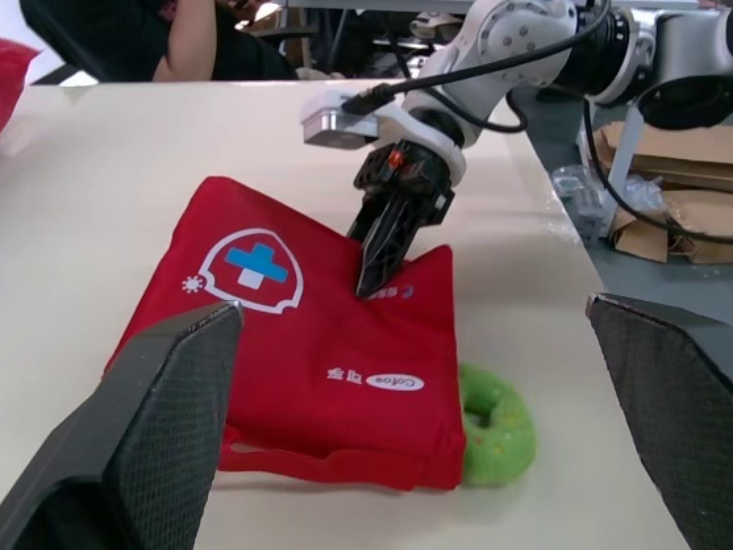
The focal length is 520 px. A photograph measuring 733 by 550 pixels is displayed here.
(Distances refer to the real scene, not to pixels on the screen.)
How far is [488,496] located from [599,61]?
29.0 centimetres

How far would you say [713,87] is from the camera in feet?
1.102

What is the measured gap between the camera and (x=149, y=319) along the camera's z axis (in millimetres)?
244

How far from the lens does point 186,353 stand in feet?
0.249

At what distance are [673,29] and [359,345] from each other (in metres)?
0.299

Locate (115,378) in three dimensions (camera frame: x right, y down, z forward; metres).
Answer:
(-0.033, 0.014, 0.069)

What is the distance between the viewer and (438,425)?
24.3cm

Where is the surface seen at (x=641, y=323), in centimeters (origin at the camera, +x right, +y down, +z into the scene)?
(4.6, 0.8, 8.5)

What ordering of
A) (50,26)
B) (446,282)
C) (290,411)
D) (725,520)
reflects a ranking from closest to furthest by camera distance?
(725,520) < (290,411) < (446,282) < (50,26)

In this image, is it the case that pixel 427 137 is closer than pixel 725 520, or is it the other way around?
pixel 725 520

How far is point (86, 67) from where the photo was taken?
2.937ft

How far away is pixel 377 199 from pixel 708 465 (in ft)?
0.945

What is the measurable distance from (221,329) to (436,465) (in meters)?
0.179

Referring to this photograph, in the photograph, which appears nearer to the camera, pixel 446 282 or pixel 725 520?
pixel 725 520

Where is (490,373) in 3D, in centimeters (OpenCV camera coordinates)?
(7.3, 5.7, 30.2)

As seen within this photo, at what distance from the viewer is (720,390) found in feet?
0.214

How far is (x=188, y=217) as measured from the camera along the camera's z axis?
28.6cm

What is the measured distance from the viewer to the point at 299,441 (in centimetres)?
24.2

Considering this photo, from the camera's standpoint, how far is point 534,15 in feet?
1.055

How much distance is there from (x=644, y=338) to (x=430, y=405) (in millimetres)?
173

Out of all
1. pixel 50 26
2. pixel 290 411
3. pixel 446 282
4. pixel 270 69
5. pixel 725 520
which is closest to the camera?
pixel 725 520

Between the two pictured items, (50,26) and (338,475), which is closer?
(338,475)

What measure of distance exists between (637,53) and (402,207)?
0.195m
